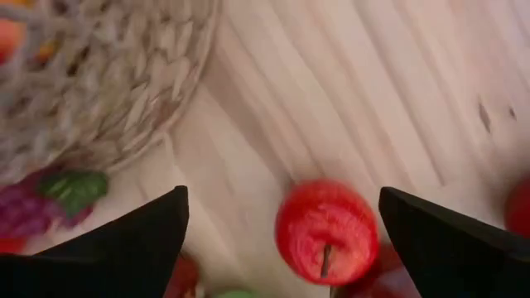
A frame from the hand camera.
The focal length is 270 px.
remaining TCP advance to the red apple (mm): 60
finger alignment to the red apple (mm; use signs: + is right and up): 34, -64
